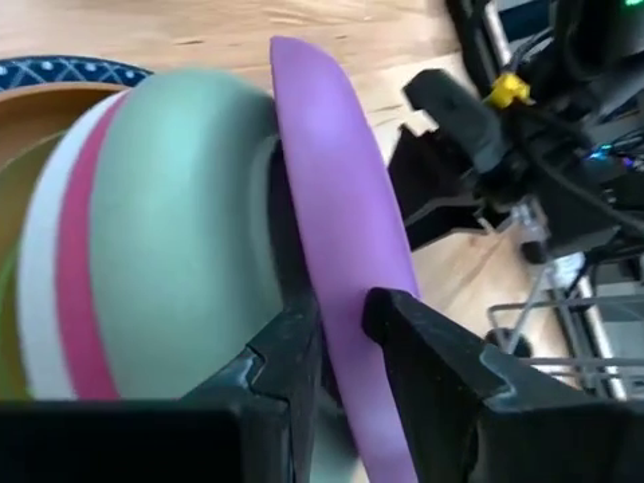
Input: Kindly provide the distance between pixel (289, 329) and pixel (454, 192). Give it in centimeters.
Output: 18.2 centimeters
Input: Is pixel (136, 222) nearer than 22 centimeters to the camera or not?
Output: yes
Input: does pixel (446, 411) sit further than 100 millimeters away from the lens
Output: no
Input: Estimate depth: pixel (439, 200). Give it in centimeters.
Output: 24.7 centimeters
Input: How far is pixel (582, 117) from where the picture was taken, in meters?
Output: 0.248 meters
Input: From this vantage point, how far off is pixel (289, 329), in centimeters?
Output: 8.1 centimeters
